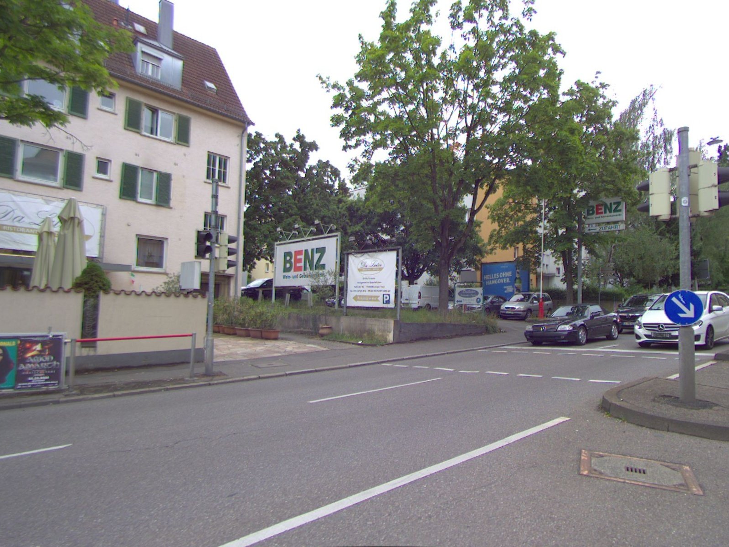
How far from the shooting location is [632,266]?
3201 centimetres

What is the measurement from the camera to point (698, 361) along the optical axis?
8648 mm

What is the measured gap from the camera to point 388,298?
15.5 meters

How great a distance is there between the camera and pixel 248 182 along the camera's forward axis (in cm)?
2827

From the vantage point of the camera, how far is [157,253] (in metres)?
21.2

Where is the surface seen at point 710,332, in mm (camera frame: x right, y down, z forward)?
(9676, 1573, 12161)

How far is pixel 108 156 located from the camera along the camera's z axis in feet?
64.4

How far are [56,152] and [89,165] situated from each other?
3.82ft

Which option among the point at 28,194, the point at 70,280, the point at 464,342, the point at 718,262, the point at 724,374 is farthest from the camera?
the point at 718,262

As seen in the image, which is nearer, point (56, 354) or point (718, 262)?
point (56, 354)

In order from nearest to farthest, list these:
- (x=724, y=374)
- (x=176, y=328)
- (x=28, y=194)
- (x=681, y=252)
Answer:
(x=724, y=374) → (x=176, y=328) → (x=28, y=194) → (x=681, y=252)

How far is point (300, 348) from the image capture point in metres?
13.2

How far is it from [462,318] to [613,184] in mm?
11924

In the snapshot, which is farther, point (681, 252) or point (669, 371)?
point (681, 252)

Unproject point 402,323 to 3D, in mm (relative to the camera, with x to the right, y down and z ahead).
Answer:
(1299, 1638, 15303)

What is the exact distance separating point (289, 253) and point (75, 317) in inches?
457

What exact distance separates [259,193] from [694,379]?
2451 cm

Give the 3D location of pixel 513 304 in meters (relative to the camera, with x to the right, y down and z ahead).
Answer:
(8.56, 1.73, 25.44)

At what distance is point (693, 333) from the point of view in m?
11.5

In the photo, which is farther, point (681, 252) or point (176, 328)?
point (681, 252)

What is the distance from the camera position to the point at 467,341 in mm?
15188

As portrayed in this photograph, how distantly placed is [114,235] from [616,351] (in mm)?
19402

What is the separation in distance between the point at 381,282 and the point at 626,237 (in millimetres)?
23312
